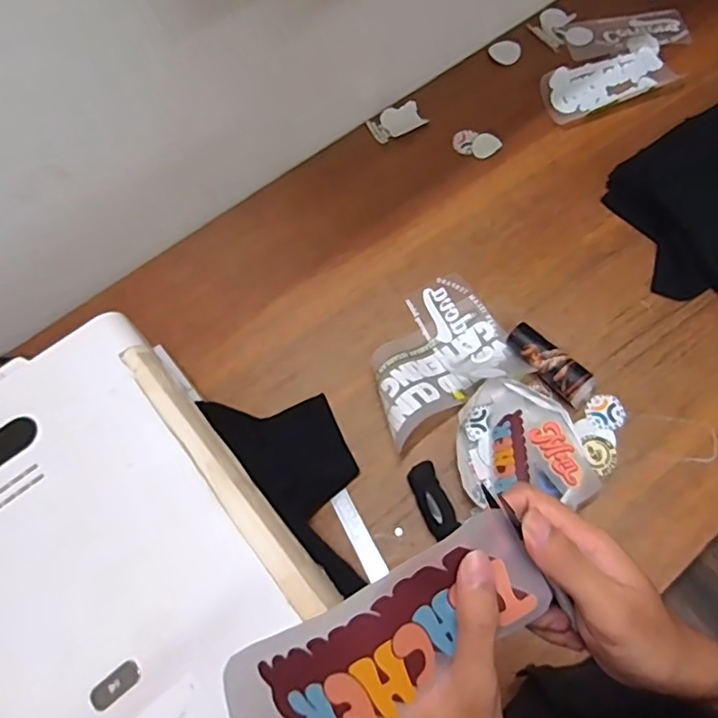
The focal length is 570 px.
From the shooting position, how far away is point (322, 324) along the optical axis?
3.039ft

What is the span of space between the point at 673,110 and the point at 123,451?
1.031 meters

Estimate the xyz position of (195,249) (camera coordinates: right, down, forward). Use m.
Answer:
(-0.285, -0.196, 1.076)

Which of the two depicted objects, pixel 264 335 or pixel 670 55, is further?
pixel 670 55

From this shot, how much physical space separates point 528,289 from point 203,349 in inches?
20.57

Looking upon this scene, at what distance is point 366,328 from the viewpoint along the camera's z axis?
0.910 m

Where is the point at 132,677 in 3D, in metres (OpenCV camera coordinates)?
(-0.215, 0.310, 0.586)

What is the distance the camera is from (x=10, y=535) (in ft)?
2.211

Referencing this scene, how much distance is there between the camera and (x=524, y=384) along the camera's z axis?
79.9cm

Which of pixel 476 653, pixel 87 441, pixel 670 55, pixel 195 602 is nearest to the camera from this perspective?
pixel 476 653

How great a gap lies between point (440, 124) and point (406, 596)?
98.1 cm

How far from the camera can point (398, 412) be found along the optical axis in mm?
780

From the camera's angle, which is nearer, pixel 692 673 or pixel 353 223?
pixel 692 673

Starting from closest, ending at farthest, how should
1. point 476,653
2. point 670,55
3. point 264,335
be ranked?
point 476,653, point 264,335, point 670,55

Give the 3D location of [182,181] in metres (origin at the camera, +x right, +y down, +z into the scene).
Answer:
(-0.297, -0.307, 1.044)

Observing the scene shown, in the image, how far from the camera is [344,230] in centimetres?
99.2

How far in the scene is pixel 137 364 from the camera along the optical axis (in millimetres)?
737

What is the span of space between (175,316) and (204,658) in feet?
1.807

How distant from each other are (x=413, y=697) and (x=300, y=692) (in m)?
0.053

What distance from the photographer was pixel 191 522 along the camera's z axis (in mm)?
664

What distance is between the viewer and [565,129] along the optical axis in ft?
3.300

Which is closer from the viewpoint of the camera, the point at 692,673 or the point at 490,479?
the point at 692,673

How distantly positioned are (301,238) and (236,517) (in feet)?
1.739
